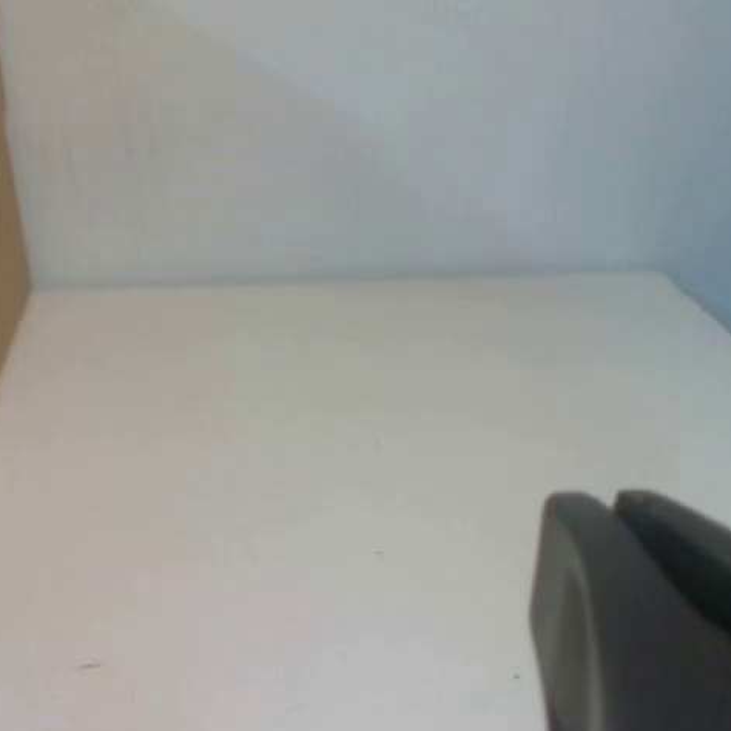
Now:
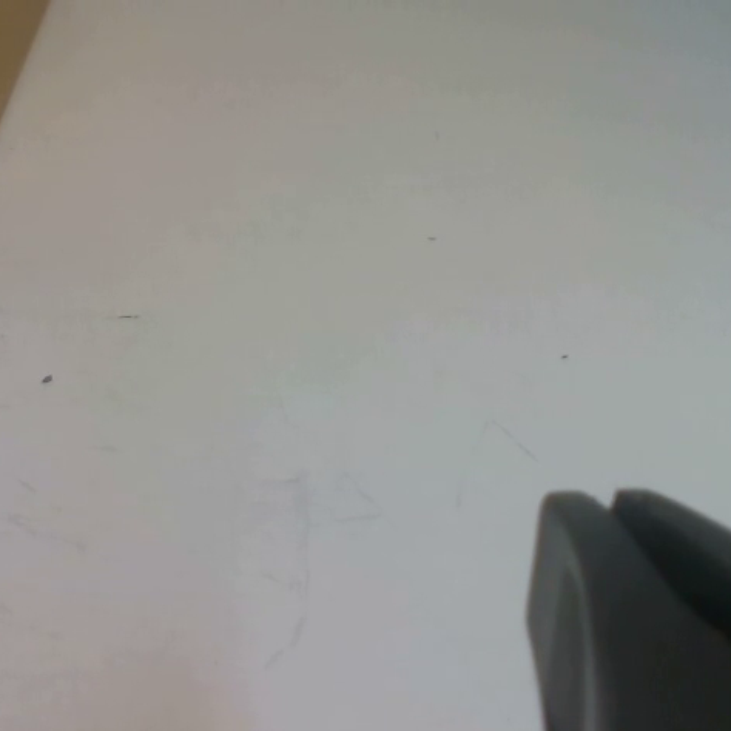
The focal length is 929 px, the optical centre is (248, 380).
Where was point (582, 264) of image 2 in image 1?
[520, 569]
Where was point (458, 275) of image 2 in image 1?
[406, 589]
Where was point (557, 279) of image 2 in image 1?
[499, 587]
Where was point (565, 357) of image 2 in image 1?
[515, 673]
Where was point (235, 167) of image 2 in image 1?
[188, 488]
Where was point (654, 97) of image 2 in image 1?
[567, 388]
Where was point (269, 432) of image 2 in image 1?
out of view
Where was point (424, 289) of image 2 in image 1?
[375, 607]
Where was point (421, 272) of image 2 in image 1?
[371, 589]
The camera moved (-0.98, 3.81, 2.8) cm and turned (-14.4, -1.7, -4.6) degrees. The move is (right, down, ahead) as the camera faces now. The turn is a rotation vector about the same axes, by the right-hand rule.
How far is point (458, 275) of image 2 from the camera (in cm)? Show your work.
In image 1: (406, 589)
Lens distortion: small
With the camera's turn undone = (406, 589) rotated by (14.4, 1.7, 4.6) degrees = (423, 366)
Disparity in y = 366 - 275 = 91 px
Pixels from centre = 366 - 380 = -14 px
Depth = (focal length * move down - pixels from centre * move ahead) / disparity = (929 * 3.81 - (-14) * 2.8) / 91 = (3539.49 - (-39.2)) / 91 = 3578.69 / 91 = 39.3 cm
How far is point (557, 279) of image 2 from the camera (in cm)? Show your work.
In image 1: (499, 587)
Lens distortion: small
With the camera's turn undone = (499, 587) rotated by (14.4, 1.7, 4.6) degrees = (514, 371)
Disparity in y = 371 - 279 = 92 px
Pixels from centre = 371 - 380 = -9 px
Depth = (focal length * move down - pixels from centre * move ahead) / disparity = (929 * 3.81 - (-9) * 2.8) / 92 = (3539.49 - (-25.2)) / 92 = 3564.69 / 92 = 38.7 cm
